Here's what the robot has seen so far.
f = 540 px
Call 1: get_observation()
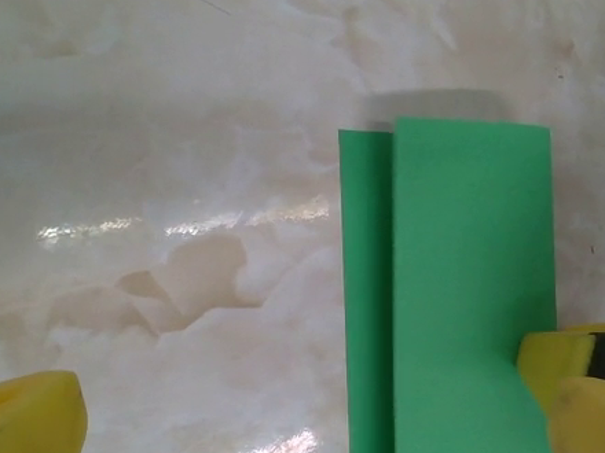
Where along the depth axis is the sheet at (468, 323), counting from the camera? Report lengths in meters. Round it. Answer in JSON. {"estimate_m": 0.20}
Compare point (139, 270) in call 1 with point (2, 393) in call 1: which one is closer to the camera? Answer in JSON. {"estimate": "point (2, 393) in call 1"}
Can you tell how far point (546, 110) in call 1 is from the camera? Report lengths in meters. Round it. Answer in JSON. {"estimate_m": 0.26}
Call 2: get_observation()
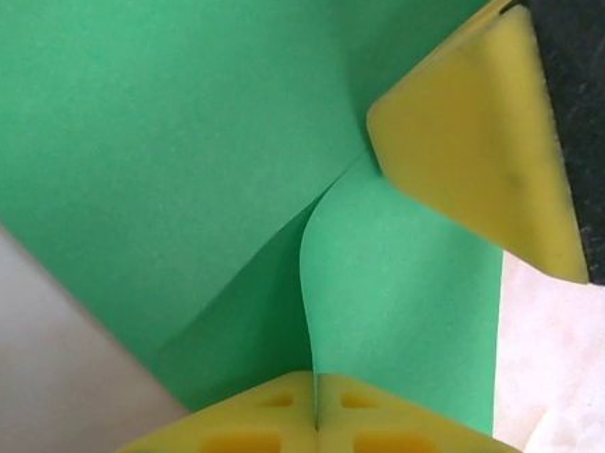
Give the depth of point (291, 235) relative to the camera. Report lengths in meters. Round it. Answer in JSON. {"estimate_m": 0.09}
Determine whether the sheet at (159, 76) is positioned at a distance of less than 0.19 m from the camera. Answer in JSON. {"estimate": true}
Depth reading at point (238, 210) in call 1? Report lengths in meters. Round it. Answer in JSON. {"estimate_m": 0.18}
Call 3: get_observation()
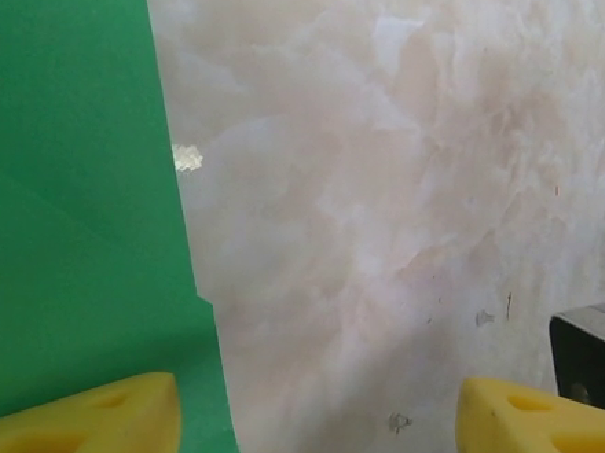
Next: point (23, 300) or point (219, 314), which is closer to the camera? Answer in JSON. {"estimate": "point (23, 300)"}
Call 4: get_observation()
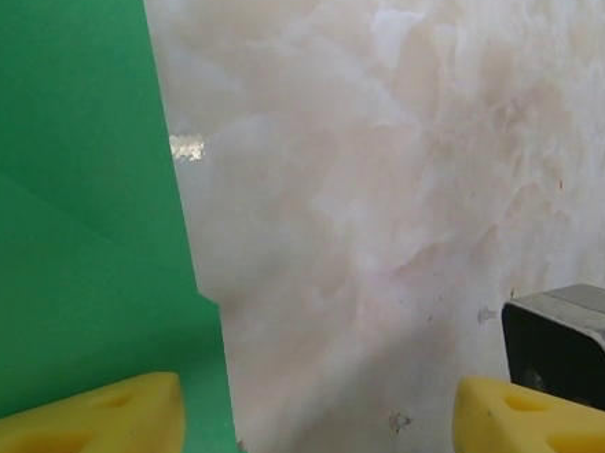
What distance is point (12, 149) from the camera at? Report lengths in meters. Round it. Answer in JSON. {"estimate_m": 0.07}
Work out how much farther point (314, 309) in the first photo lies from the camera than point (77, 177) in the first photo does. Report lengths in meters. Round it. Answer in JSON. {"estimate_m": 0.04}
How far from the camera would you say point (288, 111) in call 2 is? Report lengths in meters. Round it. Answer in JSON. {"estimate_m": 0.09}
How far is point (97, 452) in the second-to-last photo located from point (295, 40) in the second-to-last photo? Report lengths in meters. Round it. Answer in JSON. {"estimate_m": 0.08}
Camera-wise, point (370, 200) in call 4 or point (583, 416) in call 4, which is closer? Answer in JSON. {"estimate": "point (583, 416) in call 4"}
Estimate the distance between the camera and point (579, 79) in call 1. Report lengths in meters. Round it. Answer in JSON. {"estimate_m": 0.27}
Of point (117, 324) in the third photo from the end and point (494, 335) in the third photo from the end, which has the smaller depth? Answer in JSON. {"estimate": "point (117, 324) in the third photo from the end"}
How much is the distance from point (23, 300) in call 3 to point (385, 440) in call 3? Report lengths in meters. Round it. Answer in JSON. {"estimate_m": 0.11}
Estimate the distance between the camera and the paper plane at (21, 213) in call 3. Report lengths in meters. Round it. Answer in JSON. {"estimate_m": 0.08}
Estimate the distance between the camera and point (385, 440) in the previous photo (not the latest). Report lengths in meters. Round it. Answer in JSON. {"estimate_m": 0.15}
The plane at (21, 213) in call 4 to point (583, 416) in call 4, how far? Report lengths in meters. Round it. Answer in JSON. {"estimate_m": 0.08}
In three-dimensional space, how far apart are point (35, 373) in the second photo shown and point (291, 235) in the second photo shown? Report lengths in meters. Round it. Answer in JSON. {"estimate_m": 0.04}
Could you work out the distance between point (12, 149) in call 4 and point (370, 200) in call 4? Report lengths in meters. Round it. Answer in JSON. {"estimate_m": 0.08}
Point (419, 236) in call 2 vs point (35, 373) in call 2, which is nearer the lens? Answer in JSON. {"estimate": "point (35, 373) in call 2"}
